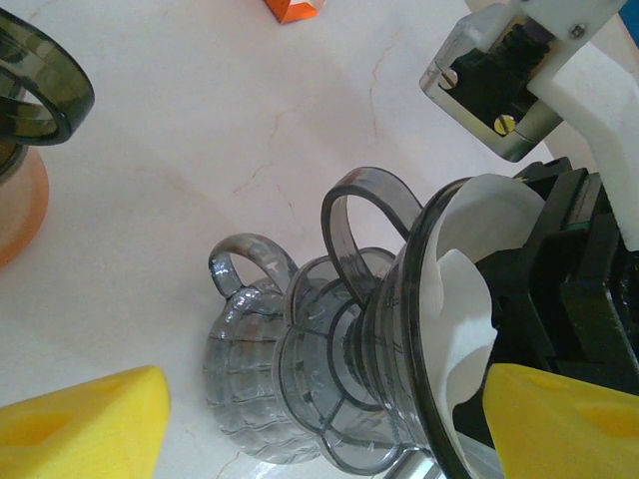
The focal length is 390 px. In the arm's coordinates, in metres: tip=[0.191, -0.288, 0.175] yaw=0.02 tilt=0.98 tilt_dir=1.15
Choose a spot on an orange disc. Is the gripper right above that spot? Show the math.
Orange disc: at (25, 192)
Going straight down, the gripper lands at: (175, 396)
Gap right in the image ≈ -0.092 m
Gap up in the image ≈ 0.098 m
Image right, in the arm's axes = (cos(yaw), sin(yaw)) = (cos(0.02), sin(0.02)) = (1.000, 0.020)
Image up, in the arm's axes = (-sin(yaw), cos(yaw)) = (-0.020, 1.000)
Move = gap right × image right + gap up × image up = -0.092 × (1.000, 0.020) + 0.098 × (-0.020, 1.000) = (-0.094, 0.096) m
Target = tip + move = (0.191, -0.288) + (-0.094, 0.096) = (0.097, -0.192) m
Length of the move = √((-0.094)² + 0.096²) = 0.134 m
Lined up (within 0.02 m)? 0.134 ≥ 0.02, so no
